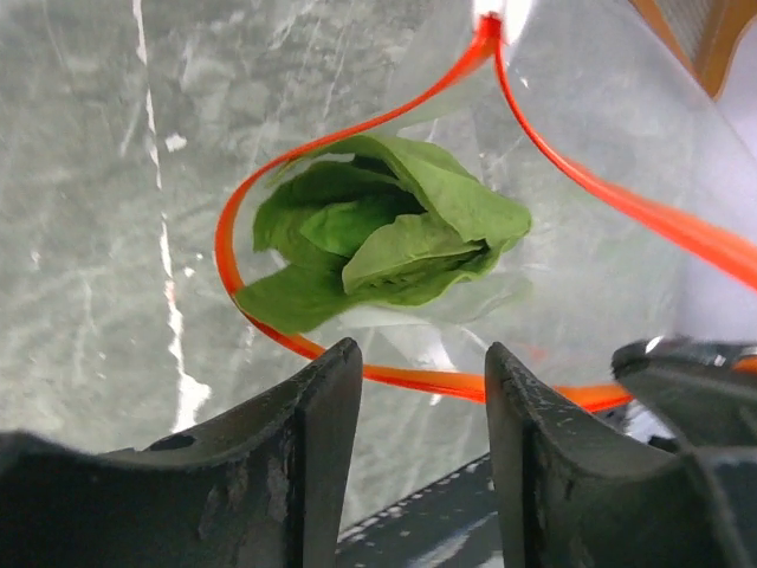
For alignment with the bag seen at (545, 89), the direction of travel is right.
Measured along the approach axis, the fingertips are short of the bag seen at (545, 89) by 11.5 in.
